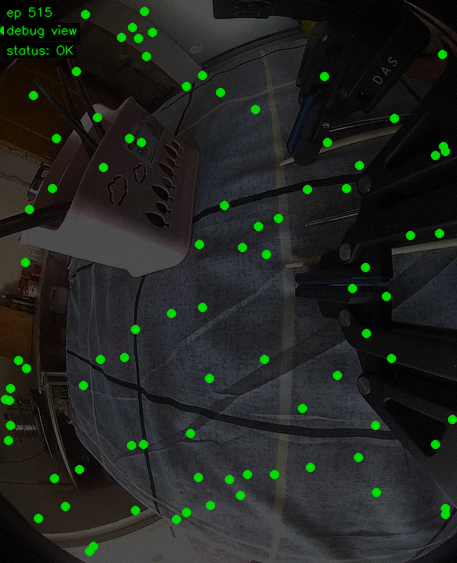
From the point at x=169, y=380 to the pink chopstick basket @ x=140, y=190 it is 6.2 inches.
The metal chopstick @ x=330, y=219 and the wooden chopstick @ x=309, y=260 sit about 1.2 inches from each other.
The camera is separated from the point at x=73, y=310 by 12.6 inches.
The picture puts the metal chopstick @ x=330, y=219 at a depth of 5.0 inches.
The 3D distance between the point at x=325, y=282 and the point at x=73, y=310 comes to 17.3 inches.
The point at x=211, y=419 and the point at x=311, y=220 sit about 6.2 inches from each other.
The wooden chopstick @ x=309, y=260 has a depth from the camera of 5.0 inches.
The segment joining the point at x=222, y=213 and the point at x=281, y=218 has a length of 2.1 inches.
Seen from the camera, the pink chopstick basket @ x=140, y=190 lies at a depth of 5.7 inches.
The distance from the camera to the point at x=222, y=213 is 6.7 inches.
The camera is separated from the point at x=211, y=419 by 5.4 inches.
